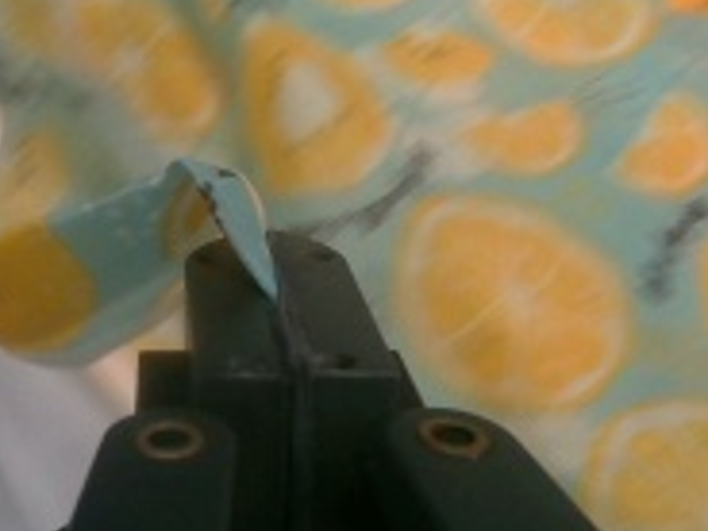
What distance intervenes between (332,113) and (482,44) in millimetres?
48

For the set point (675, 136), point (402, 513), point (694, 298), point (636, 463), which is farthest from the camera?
point (675, 136)

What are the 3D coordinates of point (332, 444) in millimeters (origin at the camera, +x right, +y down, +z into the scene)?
(-2, 17, 81)

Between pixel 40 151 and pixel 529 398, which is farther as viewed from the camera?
pixel 40 151

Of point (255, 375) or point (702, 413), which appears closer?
point (255, 375)

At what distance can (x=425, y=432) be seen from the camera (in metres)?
0.077

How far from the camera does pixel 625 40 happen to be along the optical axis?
236 millimetres

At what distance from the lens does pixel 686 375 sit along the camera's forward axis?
7.31 inches

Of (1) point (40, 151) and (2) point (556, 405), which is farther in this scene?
(1) point (40, 151)

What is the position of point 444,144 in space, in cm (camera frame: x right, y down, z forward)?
(2.1, -2.9, 21.0)

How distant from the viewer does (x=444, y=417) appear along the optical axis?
0.080 meters

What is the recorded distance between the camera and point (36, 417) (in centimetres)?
17.6

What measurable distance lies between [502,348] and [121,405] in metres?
0.082

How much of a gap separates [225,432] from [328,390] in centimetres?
1.2

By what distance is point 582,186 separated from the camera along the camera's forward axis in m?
0.208

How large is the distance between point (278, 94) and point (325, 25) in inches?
1.12

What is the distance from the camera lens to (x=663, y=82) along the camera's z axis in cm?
22.9

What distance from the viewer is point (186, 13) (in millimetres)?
225

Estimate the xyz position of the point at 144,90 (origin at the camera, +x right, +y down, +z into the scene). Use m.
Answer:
(-0.055, -0.046, 0.213)

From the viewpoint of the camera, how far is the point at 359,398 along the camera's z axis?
0.269ft

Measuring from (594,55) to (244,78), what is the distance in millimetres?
91

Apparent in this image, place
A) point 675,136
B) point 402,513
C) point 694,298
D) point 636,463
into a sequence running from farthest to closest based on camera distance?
point 675,136 > point 694,298 > point 636,463 > point 402,513

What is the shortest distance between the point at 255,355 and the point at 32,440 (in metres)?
0.111
